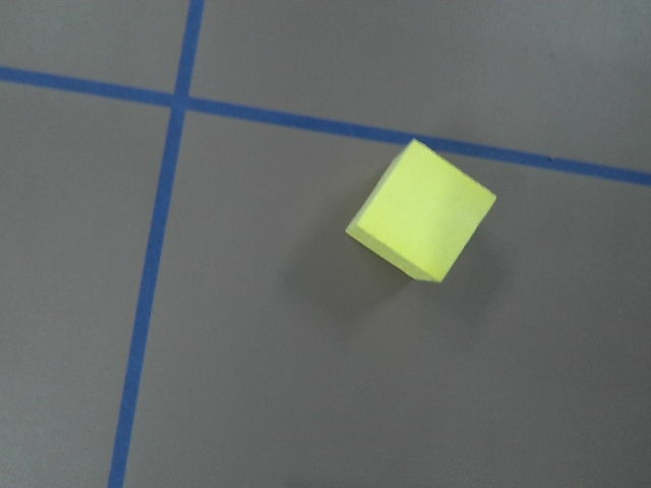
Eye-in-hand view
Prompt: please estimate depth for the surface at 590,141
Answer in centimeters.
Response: 34.6 cm

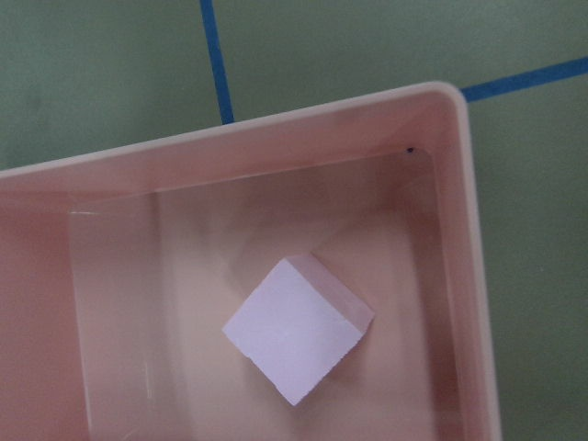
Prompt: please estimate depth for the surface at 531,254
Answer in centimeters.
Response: 26.5 cm

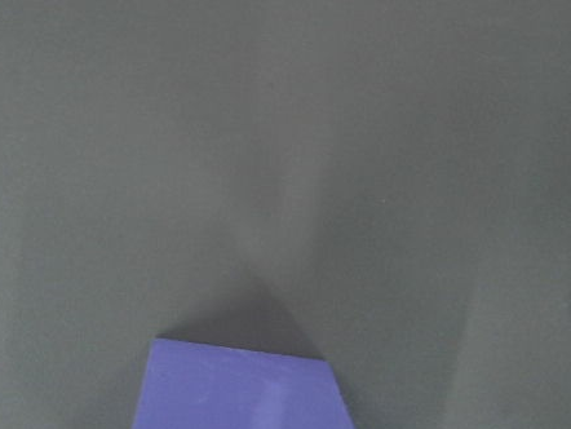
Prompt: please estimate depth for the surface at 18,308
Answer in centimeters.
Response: 20.0 cm

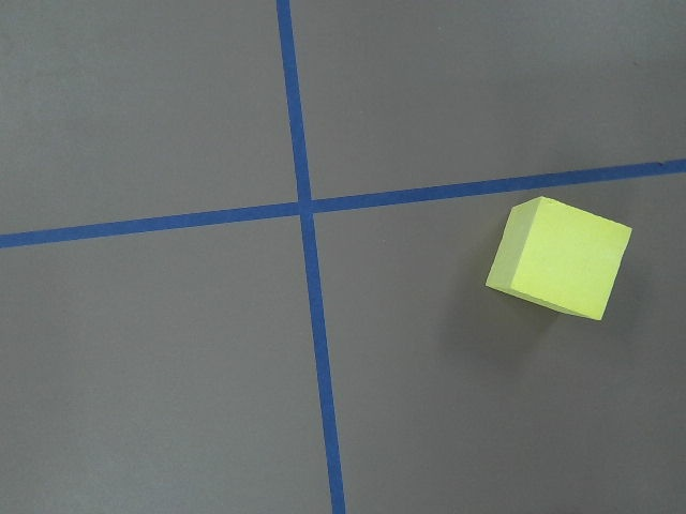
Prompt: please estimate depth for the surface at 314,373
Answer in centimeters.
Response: 37.5 cm

